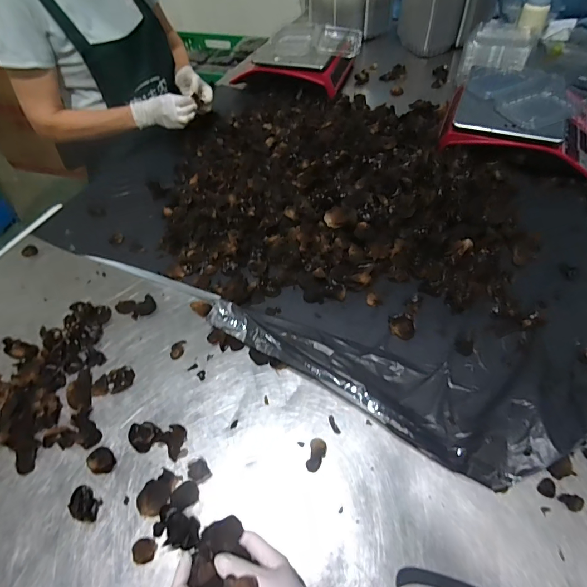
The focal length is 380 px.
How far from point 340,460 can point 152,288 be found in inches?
17.80

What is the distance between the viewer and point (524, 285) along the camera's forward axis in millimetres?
667

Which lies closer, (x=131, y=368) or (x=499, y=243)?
(x=131, y=368)

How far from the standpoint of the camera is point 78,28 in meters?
0.776

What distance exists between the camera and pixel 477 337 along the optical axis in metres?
0.612

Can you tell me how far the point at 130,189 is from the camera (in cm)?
91.0

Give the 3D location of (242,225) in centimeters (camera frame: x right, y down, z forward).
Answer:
(-10.3, -14.1, 76.6)

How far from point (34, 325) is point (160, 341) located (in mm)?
243

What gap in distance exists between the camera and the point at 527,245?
0.710m

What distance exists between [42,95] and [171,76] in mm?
321

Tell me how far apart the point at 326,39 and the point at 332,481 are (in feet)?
3.809

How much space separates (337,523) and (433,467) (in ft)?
0.468

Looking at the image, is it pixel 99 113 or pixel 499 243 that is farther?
pixel 99 113

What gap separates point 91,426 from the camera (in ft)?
1.898

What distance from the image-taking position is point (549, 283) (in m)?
0.669

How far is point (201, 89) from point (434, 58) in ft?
2.851

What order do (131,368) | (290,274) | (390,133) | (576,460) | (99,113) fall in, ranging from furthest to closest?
(99,113) > (390,133) > (290,274) > (131,368) > (576,460)

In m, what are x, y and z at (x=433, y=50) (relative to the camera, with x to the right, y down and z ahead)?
(0.479, -0.839, 1.257)

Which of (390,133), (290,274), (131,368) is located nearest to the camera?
(131,368)

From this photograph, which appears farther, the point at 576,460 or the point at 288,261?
the point at 288,261

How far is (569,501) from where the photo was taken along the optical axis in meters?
0.478

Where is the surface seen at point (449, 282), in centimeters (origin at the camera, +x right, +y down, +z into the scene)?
(27.8, -2.2, 67.4)

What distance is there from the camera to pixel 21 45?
0.749 meters
